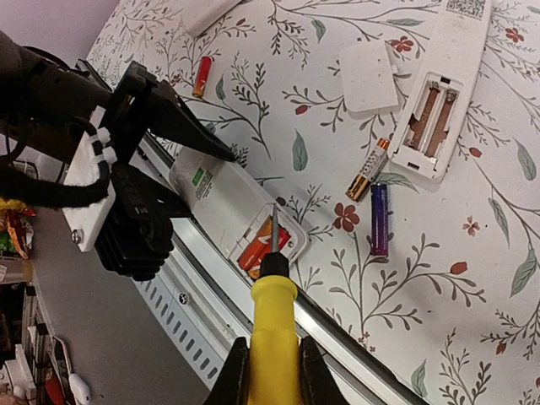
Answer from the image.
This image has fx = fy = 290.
Q: which is deeper the held remote located at (221, 196) or the blue battery located at (379, 220)
A: the held remote
Q: Is the point at (282, 315) less than 19 cm from the camera? Yes or no?
A: yes
Q: How long would a straight line from the red battery located at (202, 76) to the held remote located at (221, 196) be?
A: 13.2 cm
Q: Could you figure out which of the yellow-handled screwdriver located at (275, 325) and the gold battery located at (369, 169) is farther away?
A: the gold battery
Q: Give the 3D distance separating the yellow-handled screwdriver located at (275, 325) and the gold battery located at (369, 169).
A: 11.5 cm
Q: Is the point at (112, 374) at a shallower depth than the red battery located at (202, 76)? Yes or no?
A: no
Q: between the point at (467, 339) and the point at (253, 354) which is further from camera
A: the point at (467, 339)
Q: Work out how far the point at (456, 336) is from the blue battery located at (379, 220).
A: 8.9 cm
